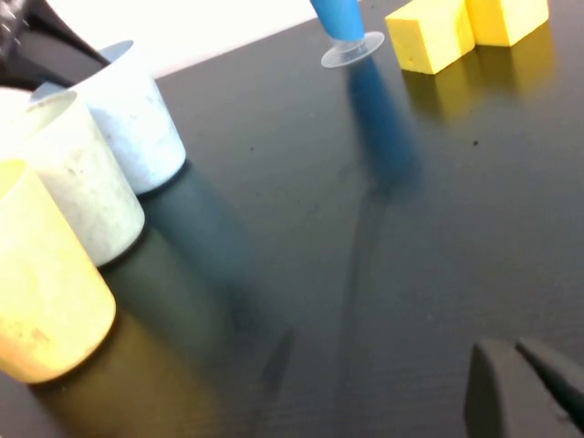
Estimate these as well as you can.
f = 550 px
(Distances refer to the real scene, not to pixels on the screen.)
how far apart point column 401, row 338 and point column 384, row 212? 70 mm
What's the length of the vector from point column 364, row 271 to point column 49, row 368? 140 mm
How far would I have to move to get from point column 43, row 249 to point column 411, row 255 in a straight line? 148 mm
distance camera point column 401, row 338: 184 mm
